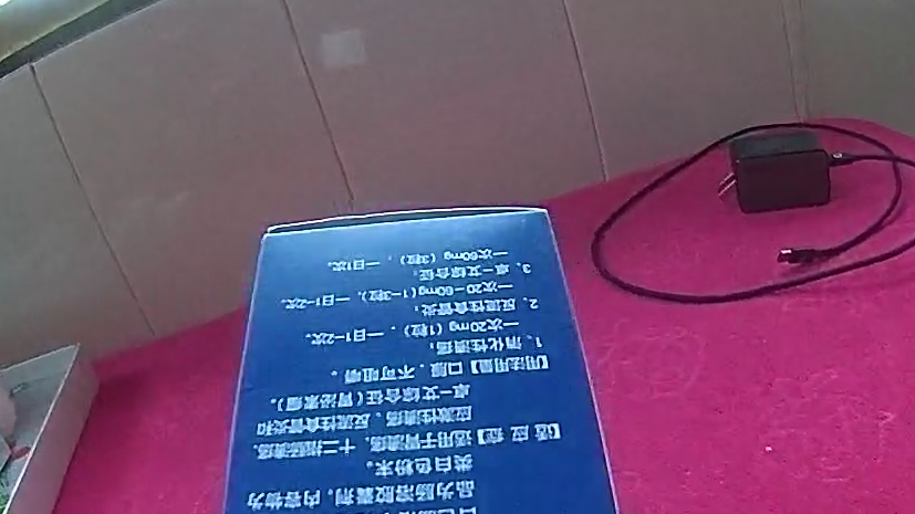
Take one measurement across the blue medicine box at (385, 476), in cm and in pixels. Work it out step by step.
Actual span ≈ 4.9 cm
Opposite edges: (227, 478), (609, 475)
Span in the image = sqrt((609 - 227)^2 + (478 - 475)^2) = 382 px
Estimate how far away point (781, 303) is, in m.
0.339
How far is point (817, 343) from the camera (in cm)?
30.2
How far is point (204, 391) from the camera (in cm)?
44.8
